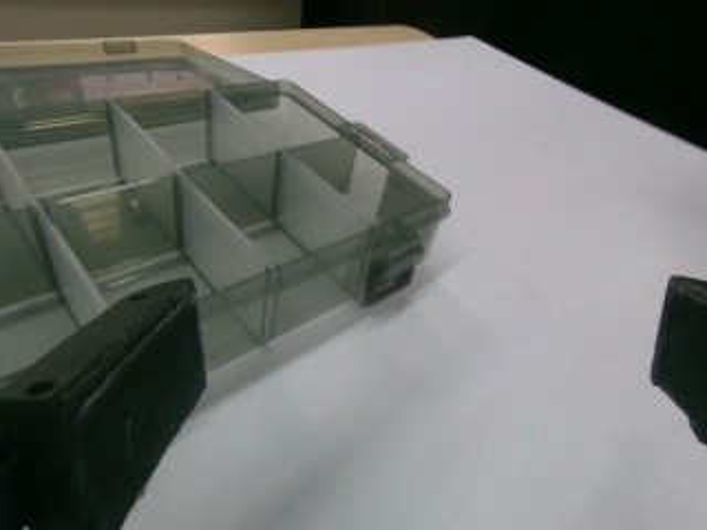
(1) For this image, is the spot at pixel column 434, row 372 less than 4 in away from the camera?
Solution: no
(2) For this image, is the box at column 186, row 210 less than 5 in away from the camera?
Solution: no
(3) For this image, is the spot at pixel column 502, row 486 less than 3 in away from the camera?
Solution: no
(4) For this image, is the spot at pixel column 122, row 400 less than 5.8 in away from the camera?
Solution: yes
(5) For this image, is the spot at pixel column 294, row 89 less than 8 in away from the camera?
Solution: no
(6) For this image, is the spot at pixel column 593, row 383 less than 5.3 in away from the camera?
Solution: no
